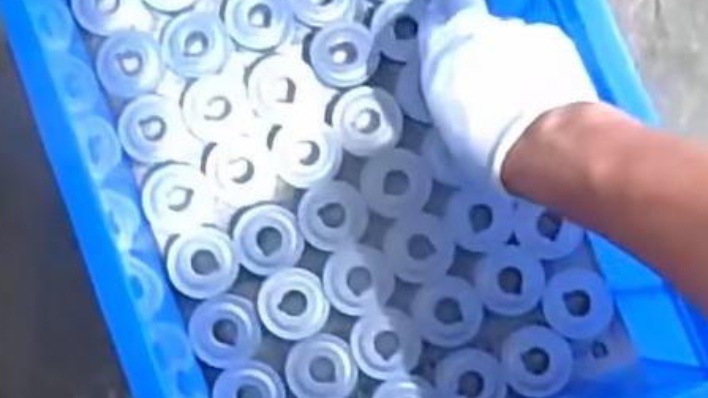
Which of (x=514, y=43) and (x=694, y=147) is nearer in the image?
(x=694, y=147)

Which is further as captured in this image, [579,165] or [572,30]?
[572,30]

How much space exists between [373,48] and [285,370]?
21.7cm

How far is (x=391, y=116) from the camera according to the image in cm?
61.2

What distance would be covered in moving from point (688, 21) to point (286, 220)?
1.010 feet

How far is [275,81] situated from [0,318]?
0.803 ft

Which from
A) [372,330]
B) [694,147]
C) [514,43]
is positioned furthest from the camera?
[372,330]

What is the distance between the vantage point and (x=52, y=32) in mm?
592

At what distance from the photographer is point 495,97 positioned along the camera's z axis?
19.48 inches

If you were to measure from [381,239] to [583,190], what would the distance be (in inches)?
7.82

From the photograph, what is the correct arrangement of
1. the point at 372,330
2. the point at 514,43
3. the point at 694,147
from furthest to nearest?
the point at 372,330 > the point at 514,43 > the point at 694,147

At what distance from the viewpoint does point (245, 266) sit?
1.973ft

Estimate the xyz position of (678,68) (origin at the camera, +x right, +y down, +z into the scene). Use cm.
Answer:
(22.4, -9.0, 65.0)

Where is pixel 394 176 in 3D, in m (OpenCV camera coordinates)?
(0.026, -0.015, 0.612)

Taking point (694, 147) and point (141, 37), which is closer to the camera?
point (694, 147)

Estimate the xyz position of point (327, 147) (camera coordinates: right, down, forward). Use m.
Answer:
(-0.017, -0.034, 0.614)

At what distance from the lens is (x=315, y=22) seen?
623 millimetres

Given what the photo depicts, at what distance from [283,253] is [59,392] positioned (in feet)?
0.579

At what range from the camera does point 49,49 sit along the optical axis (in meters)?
0.578

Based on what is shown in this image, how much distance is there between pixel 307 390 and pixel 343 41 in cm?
22.9

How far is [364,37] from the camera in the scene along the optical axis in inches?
24.33

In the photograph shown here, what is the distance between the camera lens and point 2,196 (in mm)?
632

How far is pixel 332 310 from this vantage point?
0.601 meters
